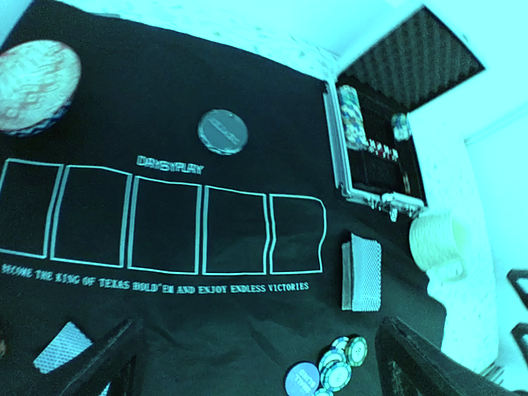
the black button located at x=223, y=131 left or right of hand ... Left.
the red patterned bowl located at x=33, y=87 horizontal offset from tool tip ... Left 0.226 m.
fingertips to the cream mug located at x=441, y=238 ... 0.394 m.
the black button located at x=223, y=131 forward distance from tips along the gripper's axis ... 0.270 m.
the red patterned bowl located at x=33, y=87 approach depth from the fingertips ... 0.162 m.
